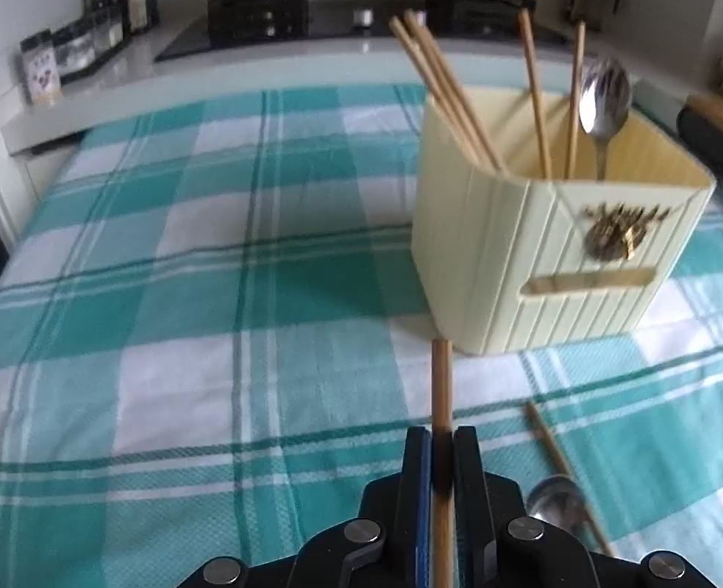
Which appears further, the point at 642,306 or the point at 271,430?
the point at 642,306

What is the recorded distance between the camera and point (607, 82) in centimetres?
26.3

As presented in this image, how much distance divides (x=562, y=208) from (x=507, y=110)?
4.84 inches

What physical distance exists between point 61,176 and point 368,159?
1.264 feet

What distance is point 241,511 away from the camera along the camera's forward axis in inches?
8.04

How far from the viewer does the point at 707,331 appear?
0.281m

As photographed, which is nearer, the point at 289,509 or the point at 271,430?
the point at 289,509

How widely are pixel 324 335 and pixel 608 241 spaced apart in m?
0.177

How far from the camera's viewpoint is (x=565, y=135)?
0.940ft

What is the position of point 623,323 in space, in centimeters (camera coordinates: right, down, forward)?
(17.7, 1.8, 27.2)

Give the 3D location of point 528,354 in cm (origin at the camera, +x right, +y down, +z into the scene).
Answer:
(10.5, 3.8, 27.2)

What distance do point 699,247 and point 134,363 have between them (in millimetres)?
493

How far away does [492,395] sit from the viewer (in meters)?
0.252

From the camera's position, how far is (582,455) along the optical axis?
220 mm

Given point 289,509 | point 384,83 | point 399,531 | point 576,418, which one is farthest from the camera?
point 384,83

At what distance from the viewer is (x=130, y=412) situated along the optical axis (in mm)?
244

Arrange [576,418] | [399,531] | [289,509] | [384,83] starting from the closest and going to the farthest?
[399,531] → [289,509] → [576,418] → [384,83]

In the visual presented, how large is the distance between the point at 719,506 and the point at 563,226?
194 mm

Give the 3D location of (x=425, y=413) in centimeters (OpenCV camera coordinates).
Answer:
(3.5, 6.6, 24.5)

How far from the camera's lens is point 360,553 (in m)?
0.067

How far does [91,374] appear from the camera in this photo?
0.264 meters

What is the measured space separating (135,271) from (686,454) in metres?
0.413

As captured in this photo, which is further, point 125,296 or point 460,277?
point 125,296
